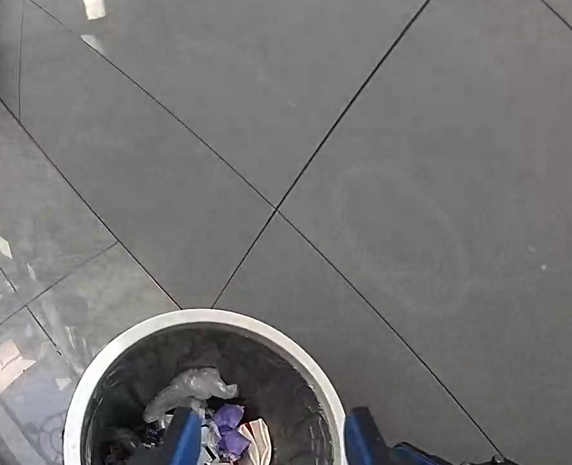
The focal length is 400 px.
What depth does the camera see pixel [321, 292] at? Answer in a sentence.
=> It's about 0.417 meters away.
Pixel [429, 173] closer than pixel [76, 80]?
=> yes
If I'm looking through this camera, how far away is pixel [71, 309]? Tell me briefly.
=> Approximately 0.542 meters.
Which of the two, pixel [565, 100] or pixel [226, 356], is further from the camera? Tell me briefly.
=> Farther: pixel [226, 356]
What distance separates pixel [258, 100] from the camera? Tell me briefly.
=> Approximately 0.350 meters.
